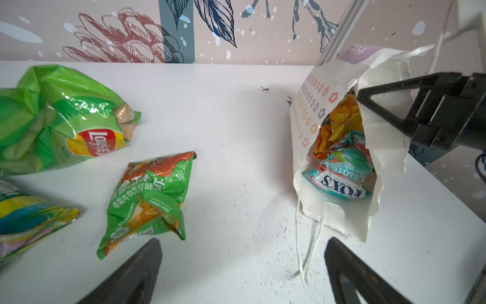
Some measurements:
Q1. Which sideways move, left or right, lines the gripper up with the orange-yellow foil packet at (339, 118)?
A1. Right

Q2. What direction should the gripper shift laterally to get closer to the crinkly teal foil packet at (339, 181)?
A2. Right

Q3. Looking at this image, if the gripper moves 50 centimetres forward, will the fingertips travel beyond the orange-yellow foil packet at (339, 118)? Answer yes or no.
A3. Yes

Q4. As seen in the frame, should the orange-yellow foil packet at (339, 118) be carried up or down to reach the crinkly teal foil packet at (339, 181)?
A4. Down

